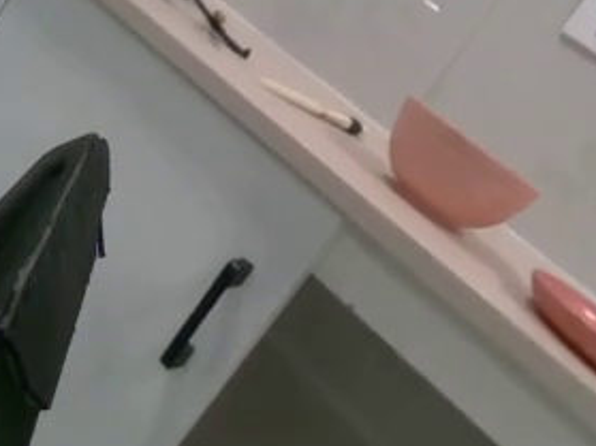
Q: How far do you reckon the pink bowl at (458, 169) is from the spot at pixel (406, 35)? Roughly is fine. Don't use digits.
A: Fifty-eight centimetres
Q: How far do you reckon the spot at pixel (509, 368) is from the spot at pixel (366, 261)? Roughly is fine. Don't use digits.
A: Twelve centimetres
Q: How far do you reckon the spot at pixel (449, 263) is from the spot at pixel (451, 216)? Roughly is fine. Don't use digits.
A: Eleven centimetres
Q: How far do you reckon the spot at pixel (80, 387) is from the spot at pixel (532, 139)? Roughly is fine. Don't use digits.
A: Seventy centimetres
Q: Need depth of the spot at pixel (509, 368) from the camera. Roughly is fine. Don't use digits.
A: Forty-four centimetres
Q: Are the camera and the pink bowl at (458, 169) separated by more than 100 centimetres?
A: No
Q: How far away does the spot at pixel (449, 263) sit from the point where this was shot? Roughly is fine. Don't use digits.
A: Forty-seven centimetres
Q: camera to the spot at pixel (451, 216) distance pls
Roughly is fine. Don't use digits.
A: Fifty-seven centimetres
